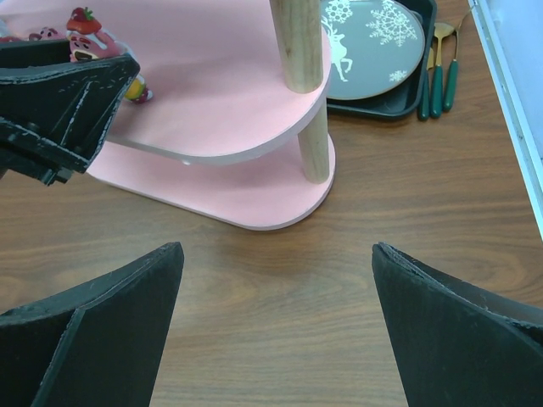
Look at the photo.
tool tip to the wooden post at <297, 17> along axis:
12.9 centimeters
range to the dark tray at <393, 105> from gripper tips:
38.4 centimeters
